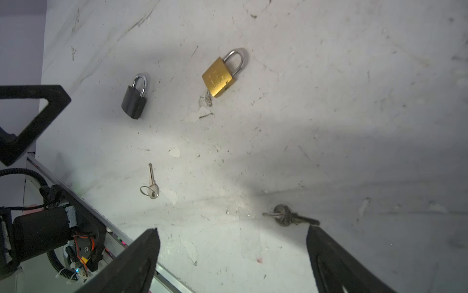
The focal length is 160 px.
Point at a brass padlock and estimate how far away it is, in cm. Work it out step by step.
Position in the image: (218, 78)
Opposite edges: (214, 61), (234, 81)
Size in pixels = √((234 − 214)² + (81 − 61)²) = 28 px
True size ≈ 2.5 cm
Depth = focal length × true size ÷ size in pixels = 160 × 2.5 ÷ 28 = 14.3 cm
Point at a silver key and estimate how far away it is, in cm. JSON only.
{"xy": [153, 188], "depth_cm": 20.0}
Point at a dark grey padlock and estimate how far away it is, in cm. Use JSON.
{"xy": [134, 102], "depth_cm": 20.4}
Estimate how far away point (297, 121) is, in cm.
12.5
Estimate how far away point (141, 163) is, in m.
0.212
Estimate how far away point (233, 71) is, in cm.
15.2
